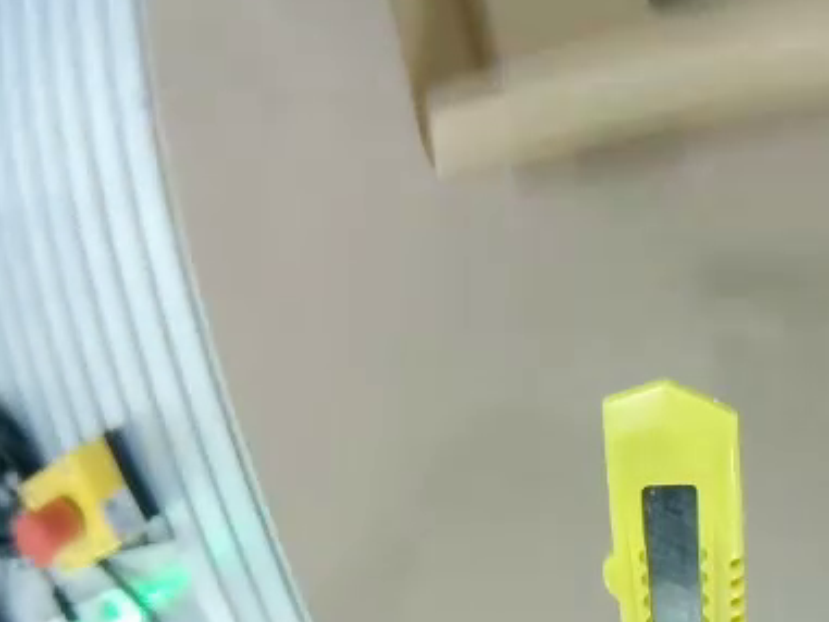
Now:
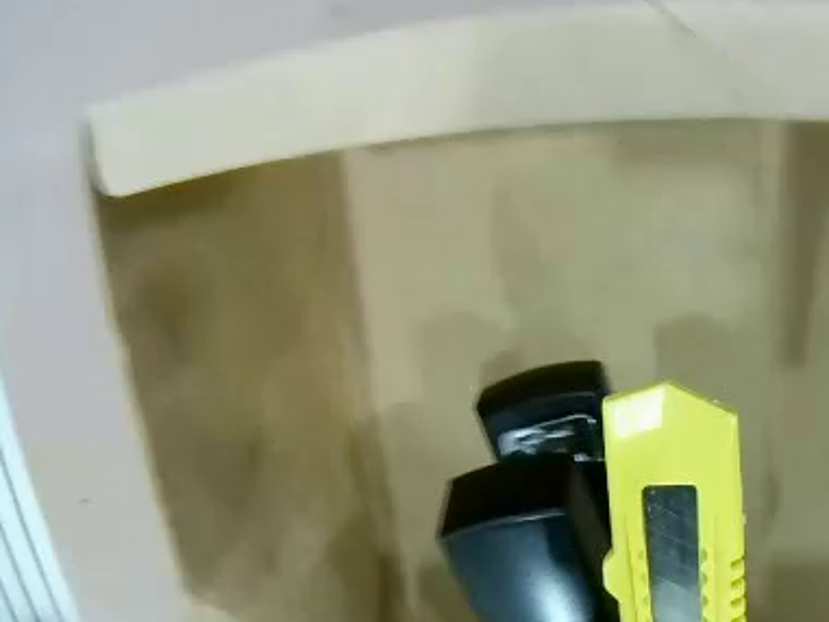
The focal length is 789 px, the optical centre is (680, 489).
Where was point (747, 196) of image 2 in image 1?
out of view
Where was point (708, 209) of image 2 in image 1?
out of view
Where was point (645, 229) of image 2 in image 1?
out of view
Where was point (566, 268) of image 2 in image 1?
out of view
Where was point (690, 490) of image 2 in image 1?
moved
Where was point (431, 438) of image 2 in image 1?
out of view
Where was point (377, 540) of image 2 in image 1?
out of view
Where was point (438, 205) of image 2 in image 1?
out of view
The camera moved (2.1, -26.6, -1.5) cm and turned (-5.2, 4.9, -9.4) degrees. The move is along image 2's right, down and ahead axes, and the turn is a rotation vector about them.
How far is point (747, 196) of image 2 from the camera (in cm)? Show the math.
Match in image 1: out of view, so can't triangulate
Depth by eye ≈ 17.0 cm
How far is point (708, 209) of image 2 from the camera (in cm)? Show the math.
Match in image 1: out of view, so can't triangulate
Depth by eye ≈ 17.2 cm
